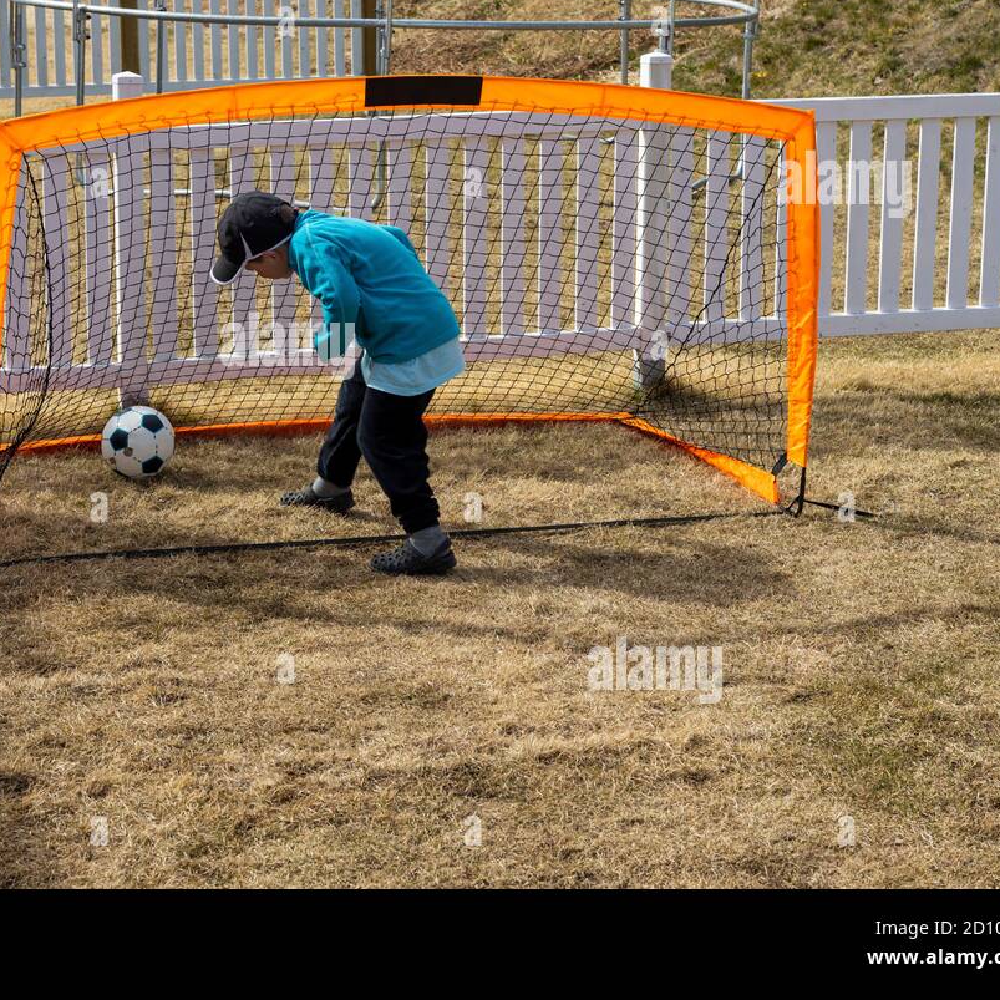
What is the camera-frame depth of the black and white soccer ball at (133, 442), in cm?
680.9
